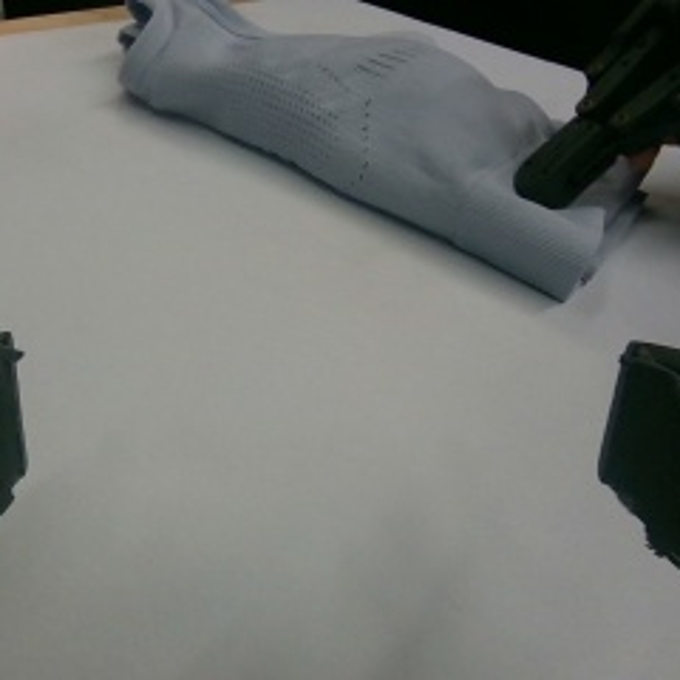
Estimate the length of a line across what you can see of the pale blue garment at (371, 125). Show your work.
Real span ≈ 8.4 cm
Endpoints: (340, 192), (413, 38)
Apparent span = √((413 − 340)² + (192 − 38)²) = 170 px
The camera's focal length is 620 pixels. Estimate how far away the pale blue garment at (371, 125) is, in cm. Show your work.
Distance = focal length × real span ÷ apparent span = 620 × 8.4 ÷ 170 = 30.6 cm
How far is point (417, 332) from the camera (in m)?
0.230
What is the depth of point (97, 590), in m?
0.143
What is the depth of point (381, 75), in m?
0.293
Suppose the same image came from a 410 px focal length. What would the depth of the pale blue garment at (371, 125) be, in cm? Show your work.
Distance = focal length × real span ÷ apparent span = 410 × 8.4 ÷ 170 = 20.3 cm
